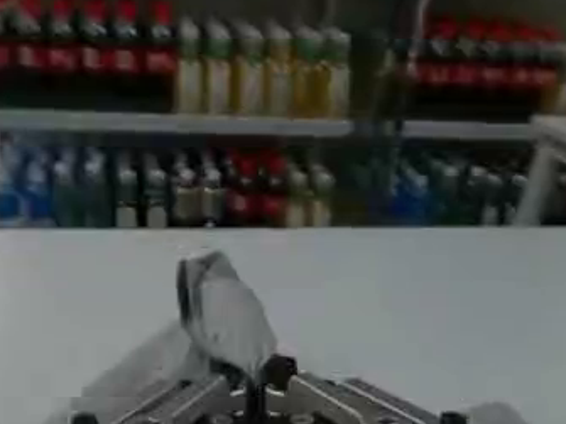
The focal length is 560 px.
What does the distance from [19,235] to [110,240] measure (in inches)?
3.66

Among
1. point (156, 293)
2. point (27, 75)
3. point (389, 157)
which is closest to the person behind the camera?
point (156, 293)

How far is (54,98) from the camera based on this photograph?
1208mm

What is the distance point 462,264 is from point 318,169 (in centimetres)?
90.6

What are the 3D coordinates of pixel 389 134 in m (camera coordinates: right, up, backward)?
(0.238, 0.176, -1.317)

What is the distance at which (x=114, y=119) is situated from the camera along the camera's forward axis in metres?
1.223

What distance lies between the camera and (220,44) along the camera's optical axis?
1265 millimetres

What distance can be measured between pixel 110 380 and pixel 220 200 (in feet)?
3.335

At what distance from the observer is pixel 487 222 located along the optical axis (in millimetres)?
1603

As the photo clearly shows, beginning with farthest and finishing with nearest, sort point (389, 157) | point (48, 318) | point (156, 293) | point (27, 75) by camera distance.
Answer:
point (389, 157) > point (27, 75) > point (156, 293) > point (48, 318)

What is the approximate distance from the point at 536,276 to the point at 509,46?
3.369 ft

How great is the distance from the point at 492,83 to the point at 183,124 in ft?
2.576

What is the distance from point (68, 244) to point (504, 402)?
1.319 ft

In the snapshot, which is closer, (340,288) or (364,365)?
(364,365)

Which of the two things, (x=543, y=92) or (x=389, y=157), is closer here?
(x=389, y=157)

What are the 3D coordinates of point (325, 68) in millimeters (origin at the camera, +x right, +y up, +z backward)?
(95, 337, -1345)

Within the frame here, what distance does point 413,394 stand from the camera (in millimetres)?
401

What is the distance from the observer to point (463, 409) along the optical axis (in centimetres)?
39.4

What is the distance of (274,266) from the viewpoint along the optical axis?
546 mm

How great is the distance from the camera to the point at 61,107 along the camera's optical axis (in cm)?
120.1

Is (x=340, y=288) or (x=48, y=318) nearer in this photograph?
(x=48, y=318)

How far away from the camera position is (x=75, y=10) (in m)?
1.213

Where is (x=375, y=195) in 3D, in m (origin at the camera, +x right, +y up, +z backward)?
(0.217, 0.039, -1.371)
